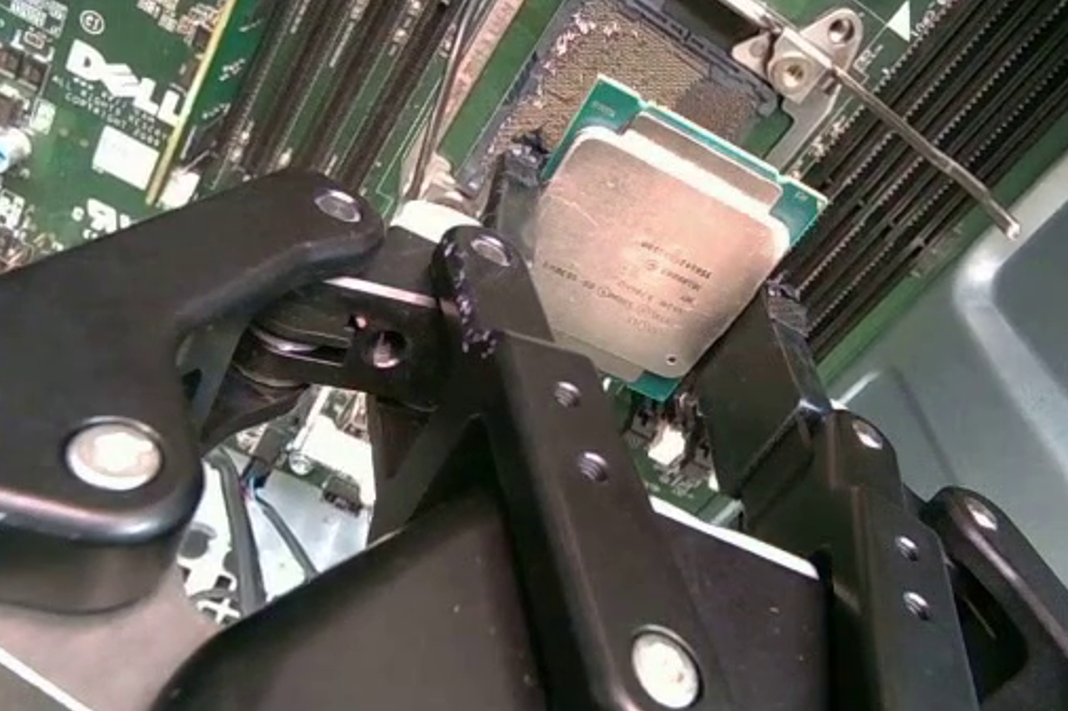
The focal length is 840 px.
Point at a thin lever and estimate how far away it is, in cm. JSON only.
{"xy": [938, 155], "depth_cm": 18.9}
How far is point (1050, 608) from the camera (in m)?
0.101
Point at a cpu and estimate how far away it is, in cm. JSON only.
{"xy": [663, 243], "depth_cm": 14.6}
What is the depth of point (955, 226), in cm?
20.5
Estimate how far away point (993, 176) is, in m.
0.196
